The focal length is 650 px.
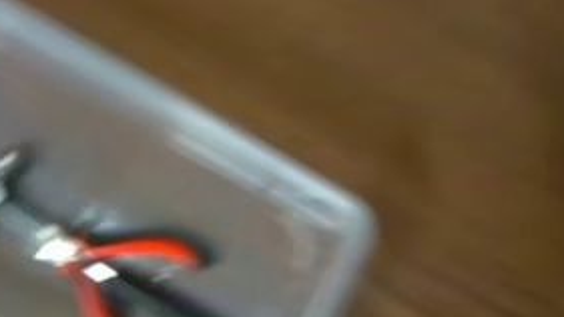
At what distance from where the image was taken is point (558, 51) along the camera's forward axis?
437 millimetres

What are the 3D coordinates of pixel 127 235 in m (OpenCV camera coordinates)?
(-0.099, 0.051, 0.432)

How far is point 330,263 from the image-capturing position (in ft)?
1.385

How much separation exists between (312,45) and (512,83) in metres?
0.138

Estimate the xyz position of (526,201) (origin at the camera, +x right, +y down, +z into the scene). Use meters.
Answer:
(0.165, 0.029, 0.423)

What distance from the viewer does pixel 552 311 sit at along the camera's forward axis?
411 mm

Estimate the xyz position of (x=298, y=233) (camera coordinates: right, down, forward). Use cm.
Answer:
(1.2, 5.0, 42.7)

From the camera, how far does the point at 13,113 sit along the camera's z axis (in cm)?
44.8

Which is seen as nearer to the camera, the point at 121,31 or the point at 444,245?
the point at 444,245

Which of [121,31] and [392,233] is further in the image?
[121,31]

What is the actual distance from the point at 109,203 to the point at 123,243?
0.029 meters

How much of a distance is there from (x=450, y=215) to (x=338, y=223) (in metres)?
0.075

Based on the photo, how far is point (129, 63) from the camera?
0.449 metres

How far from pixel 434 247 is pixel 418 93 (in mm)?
104

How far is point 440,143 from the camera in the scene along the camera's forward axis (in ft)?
1.417

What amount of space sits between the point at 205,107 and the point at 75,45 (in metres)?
0.093

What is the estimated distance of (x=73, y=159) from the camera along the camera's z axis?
17.38 inches

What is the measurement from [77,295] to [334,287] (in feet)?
0.546

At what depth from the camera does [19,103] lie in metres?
0.448

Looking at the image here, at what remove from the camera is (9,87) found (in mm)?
450
